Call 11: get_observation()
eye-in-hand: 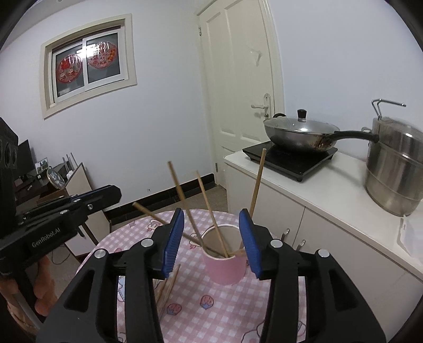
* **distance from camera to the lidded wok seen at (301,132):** 44.3 centimeters
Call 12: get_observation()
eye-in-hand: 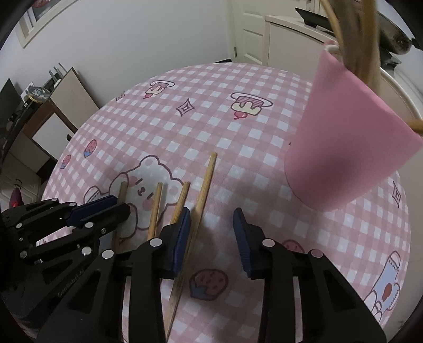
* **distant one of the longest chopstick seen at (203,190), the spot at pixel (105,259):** The longest chopstick seen at (203,190)
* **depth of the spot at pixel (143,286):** 4.8 centimeters
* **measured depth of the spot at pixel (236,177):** 14.0 centimeters
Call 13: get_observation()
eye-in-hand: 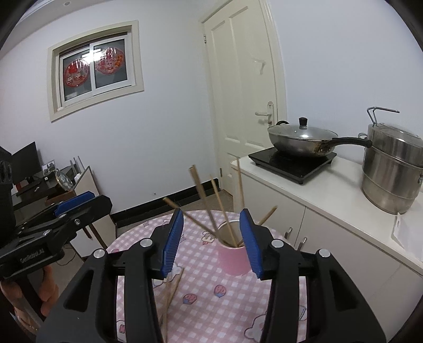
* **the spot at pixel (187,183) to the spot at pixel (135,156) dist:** 65.4 centimeters
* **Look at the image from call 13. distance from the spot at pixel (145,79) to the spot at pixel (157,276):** 165.3 centimeters
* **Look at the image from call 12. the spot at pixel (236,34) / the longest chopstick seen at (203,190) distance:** 153.4 centimeters
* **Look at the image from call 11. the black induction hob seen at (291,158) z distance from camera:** 51.6 centimeters
